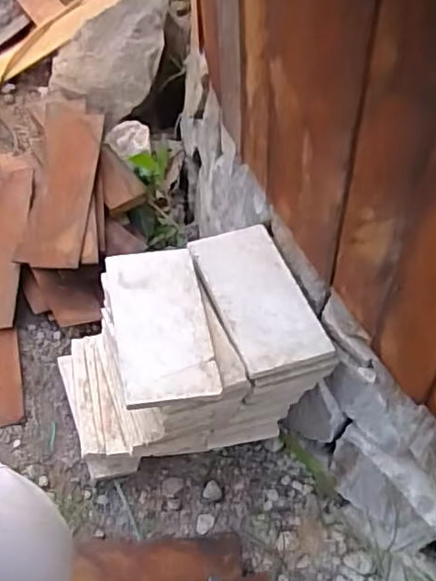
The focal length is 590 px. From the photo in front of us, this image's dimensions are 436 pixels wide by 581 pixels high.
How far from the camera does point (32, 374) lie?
91.5 cm

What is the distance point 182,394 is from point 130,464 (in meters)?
0.249

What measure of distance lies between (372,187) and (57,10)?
4.199ft

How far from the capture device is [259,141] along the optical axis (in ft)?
2.454

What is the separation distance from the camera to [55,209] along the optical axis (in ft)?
3.351

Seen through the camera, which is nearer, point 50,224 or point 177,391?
point 177,391

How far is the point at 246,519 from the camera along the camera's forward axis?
2.513ft

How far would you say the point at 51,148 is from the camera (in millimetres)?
1097

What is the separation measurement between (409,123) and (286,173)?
223 mm

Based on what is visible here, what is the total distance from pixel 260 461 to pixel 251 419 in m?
0.090

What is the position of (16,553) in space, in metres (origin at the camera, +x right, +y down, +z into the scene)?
(-0.150, 0.196, 0.398)

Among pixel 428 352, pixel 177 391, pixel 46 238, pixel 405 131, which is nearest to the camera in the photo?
pixel 405 131

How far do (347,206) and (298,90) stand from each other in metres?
0.114

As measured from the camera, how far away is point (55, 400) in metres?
0.877

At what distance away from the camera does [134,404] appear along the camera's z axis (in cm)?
59.0

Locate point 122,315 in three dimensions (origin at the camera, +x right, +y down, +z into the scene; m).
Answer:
(-0.108, 0.030, 0.667)

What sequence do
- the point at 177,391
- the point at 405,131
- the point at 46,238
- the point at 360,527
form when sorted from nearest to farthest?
1. the point at 405,131
2. the point at 177,391
3. the point at 360,527
4. the point at 46,238

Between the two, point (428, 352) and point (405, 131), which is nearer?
point (405, 131)

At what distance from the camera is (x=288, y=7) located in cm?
57.6

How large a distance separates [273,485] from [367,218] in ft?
1.315

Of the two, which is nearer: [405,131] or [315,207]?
[405,131]

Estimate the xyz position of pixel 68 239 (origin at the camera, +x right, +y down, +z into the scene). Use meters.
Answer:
(-0.240, -0.077, 0.953)

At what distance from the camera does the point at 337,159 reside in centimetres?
56.8
